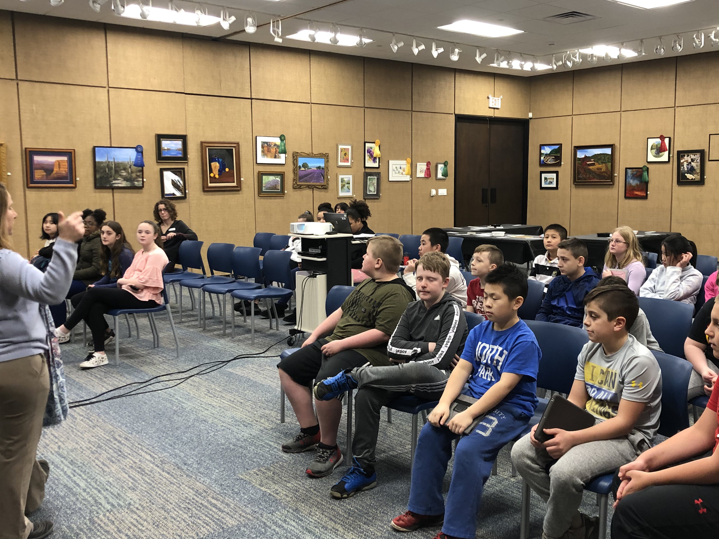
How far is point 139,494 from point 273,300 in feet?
12.5

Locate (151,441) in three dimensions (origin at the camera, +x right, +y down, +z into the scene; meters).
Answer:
(-1.27, 1.06, 4.22)

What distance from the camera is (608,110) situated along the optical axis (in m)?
12.9

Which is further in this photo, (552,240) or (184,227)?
(184,227)

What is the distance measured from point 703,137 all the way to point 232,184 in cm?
814

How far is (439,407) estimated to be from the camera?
9.62ft

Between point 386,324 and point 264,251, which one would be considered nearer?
point 386,324

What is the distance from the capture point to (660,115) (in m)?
12.2

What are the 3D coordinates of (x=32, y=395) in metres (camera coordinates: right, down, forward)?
(-1.34, 0.52, 2.86)

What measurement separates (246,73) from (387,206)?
3.50m

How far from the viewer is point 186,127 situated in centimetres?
1041

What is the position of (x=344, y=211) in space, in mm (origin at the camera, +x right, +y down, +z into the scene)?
(-209, -823, 9662)

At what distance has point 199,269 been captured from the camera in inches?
371

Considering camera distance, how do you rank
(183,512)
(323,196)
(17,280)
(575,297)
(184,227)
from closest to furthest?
(17,280), (183,512), (575,297), (184,227), (323,196)

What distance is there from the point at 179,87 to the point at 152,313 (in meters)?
4.93

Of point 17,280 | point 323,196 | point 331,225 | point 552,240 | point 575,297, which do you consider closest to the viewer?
point 17,280

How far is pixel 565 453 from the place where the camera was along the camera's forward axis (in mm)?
2518

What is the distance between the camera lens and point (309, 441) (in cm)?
401

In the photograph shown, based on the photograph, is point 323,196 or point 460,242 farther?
point 323,196

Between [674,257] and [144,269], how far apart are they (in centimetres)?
444

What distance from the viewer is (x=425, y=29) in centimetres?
1018

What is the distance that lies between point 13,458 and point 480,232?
849 centimetres

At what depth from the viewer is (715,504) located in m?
2.00
